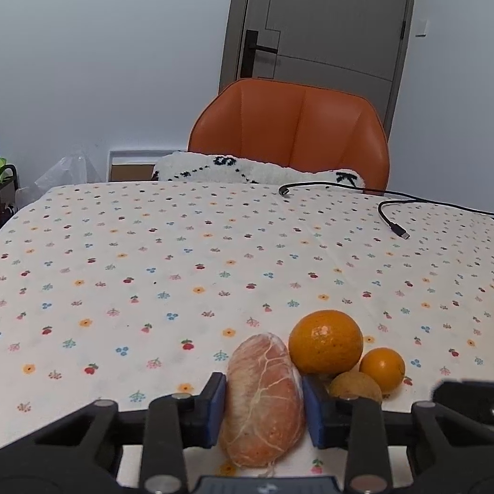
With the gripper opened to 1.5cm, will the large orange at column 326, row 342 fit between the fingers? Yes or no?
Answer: No.
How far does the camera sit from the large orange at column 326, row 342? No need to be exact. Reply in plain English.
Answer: Depth: 16cm.
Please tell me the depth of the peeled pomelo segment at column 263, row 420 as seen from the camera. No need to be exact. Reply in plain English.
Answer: It's roughly 13cm from the lens.
